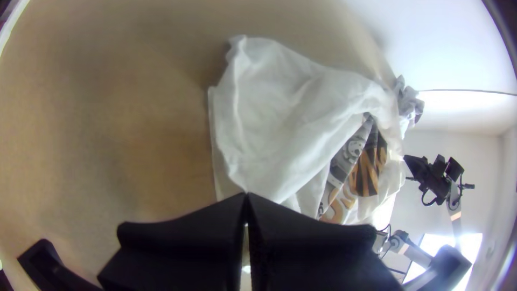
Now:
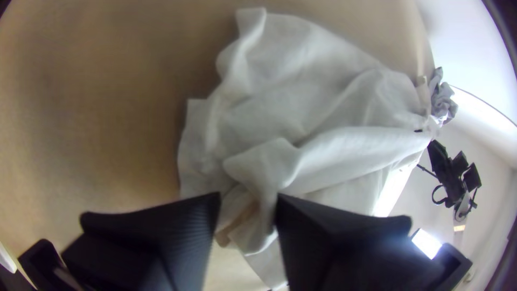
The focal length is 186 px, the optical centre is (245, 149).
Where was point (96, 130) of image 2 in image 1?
[138, 100]
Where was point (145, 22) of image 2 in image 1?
[179, 40]
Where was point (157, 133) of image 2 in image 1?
[183, 108]
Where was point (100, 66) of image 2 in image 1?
[149, 59]
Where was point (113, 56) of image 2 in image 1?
[158, 56]
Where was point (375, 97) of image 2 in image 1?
[331, 89]
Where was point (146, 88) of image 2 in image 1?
[179, 78]
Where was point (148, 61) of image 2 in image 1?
[181, 62]
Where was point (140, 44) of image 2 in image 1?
[176, 52]
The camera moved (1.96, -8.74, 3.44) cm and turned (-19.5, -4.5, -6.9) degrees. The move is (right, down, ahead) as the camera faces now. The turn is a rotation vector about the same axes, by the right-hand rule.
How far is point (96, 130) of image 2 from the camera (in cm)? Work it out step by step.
In image 1: (138, 100)
Lens distortion: too large to triangulate
Depth by eye ≈ 9.0 cm
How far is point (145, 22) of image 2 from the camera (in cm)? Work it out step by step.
In image 1: (179, 40)
Lens distortion: too large to triangulate
Depth by eye ≈ 7.9 cm
